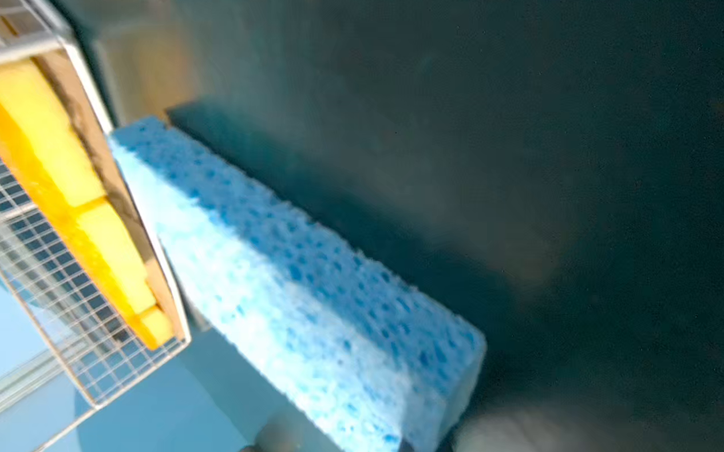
- Compare the depth of pixel column 588, row 354 and pixel column 102, row 18; which is closer to the camera?
- Pixel column 588, row 354
- Where along the depth axis is pixel column 706, row 174, counting from the camera in metres?
- 0.033 meters
- What is the depth value of pixel column 229, row 170 in metres?
- 0.106 meters
- Compute the depth of pixel column 31, row 70 in camera coordinates. [metres]
- 0.142 meters
- Which would the camera see as farther away: pixel column 568, row 367 or pixel column 143, row 0?
- Pixel column 143, row 0
